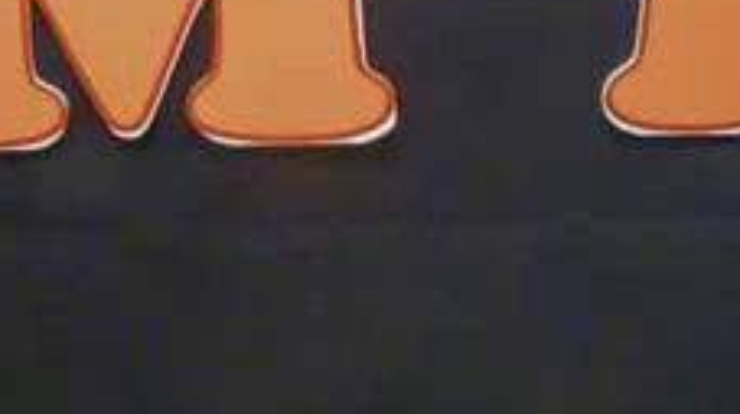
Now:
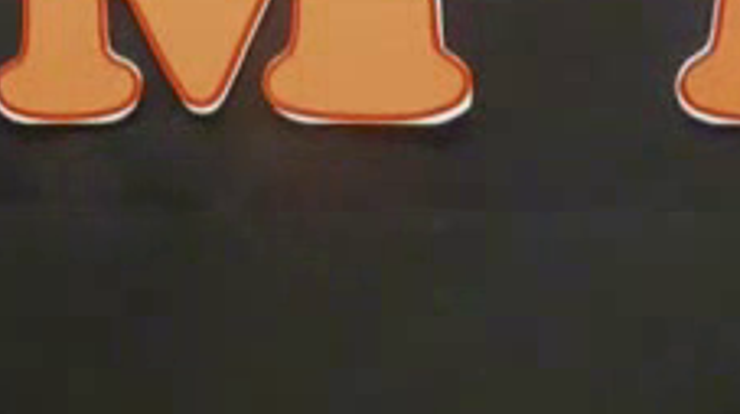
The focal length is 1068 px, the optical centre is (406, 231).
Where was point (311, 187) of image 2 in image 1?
[239, 208]
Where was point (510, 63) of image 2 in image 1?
[433, 80]
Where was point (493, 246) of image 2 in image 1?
[423, 262]
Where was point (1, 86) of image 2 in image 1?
out of view
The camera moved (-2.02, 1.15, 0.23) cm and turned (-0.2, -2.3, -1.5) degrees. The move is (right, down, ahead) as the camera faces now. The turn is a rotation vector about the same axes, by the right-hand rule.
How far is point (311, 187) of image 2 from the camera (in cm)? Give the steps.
Match in image 1: (239, 208)
Lens distortion: small
Corrected for the turn = (239, 208) rotated by (0.2, 2.3, 1.5) degrees = (283, 201)
Shift in x = 283 - 311 = -28 px
Pixels from centre = 283 - 406 = -123 px
Depth = (focal length × move right - pixels from centre × move ahead) / shift = (1068 × (-2.02) - (-123) × 0.23) / (-28) = (-2157.36 - (-28.29)) / (-28) = -2129.07 / (-28) = 76.0 cm
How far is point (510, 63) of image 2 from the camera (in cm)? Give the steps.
Match in image 1: (433, 80)
Lens distortion: too large to triangulate
Depth ≈ 73.1 cm
